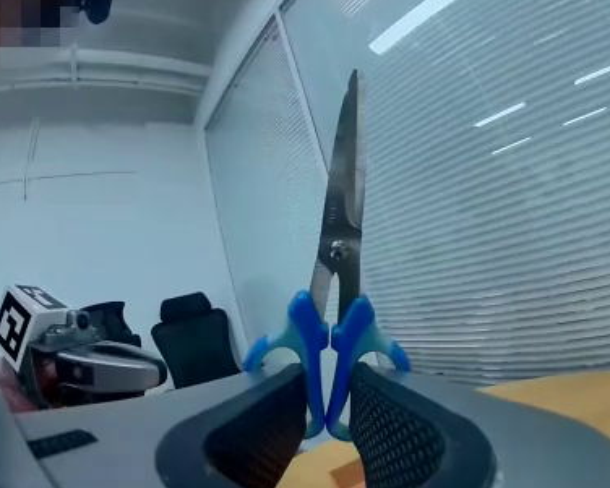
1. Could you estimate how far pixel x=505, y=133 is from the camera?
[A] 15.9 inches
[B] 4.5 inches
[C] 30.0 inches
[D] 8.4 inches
[A]
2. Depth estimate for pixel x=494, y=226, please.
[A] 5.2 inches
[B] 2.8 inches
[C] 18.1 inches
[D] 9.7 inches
[C]
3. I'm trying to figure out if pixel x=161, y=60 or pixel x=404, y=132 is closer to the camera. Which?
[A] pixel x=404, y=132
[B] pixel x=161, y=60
[A]
